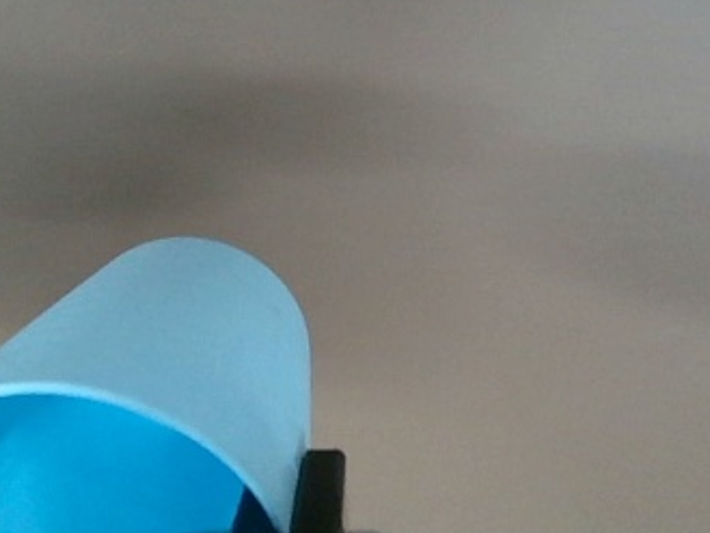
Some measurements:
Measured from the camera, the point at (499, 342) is 37.7 cm away.
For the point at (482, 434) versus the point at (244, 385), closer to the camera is the point at (244, 385).
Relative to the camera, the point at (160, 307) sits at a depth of 15.8 cm.
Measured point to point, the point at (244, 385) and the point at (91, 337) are 2.8 cm apart.
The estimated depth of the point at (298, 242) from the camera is 36.8 cm.
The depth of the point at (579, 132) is 31.7 cm.
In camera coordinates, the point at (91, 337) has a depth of 14.4 cm.
